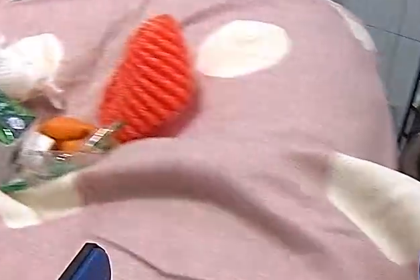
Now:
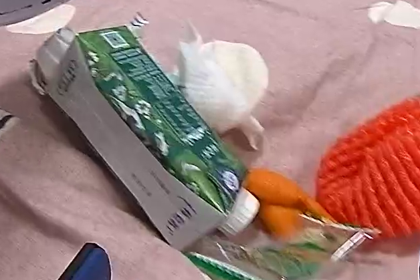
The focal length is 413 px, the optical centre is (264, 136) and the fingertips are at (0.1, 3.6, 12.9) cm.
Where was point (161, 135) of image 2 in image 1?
out of view
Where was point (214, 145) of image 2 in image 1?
[4, 102]
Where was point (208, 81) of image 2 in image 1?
[4, 63]
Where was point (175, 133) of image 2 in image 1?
out of view
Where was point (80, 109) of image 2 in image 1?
out of view
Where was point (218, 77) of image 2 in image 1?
[13, 59]
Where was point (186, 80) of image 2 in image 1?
out of view
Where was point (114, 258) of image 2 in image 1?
out of view
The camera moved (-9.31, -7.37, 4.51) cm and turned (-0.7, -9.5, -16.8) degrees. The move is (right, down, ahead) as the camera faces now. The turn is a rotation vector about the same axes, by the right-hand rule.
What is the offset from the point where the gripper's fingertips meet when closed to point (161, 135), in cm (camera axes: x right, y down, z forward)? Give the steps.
Match in image 1: out of view, so can't triangulate
Depth by eye: about 19.5 cm
Right of the camera = (x - centre x) * depth / focal length = (161 - 264) * 19.5 / 413 = -4.9 cm
Down from the camera = (y - centre y) * depth / focal length = (135 - 136) * 19.5 / 413 = 0.0 cm
Offset = (right, down, depth) - fingertips = (-4.9, 0.0, 19.5) - (0.1, 3.6, 12.9) = (-5.0, -3.6, 6.6) cm
Between the fingers? no
